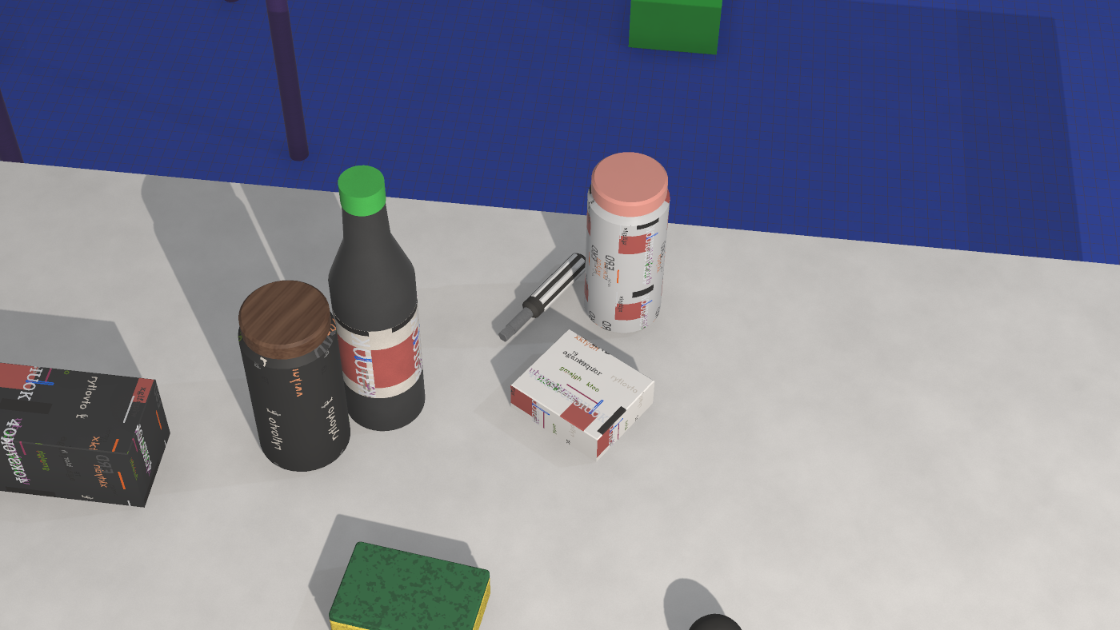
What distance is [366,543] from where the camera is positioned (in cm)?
115.1

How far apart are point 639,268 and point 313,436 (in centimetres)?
27.0

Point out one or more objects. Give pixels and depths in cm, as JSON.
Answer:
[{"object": "box", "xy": [582, 394], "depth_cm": 123.7}]

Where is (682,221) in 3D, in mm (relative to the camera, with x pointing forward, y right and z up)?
(2338, 171, 131)

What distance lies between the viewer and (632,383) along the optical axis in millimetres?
1244

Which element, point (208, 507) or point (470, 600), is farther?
point (208, 507)

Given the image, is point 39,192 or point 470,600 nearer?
point 470,600

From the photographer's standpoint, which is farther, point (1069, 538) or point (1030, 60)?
point (1030, 60)

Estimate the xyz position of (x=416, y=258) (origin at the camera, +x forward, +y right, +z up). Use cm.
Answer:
(136.1, -11.6, 4.6)

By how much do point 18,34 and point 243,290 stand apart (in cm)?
143.1

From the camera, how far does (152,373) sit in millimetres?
1281

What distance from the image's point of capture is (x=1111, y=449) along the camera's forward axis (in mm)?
1244

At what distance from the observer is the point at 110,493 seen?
3.912ft

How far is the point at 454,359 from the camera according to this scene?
1.293 meters

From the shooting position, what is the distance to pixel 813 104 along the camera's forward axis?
2.497 metres

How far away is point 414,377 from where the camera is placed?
4.006ft

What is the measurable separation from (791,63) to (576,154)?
38.5 centimetres

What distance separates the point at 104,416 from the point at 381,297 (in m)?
0.215
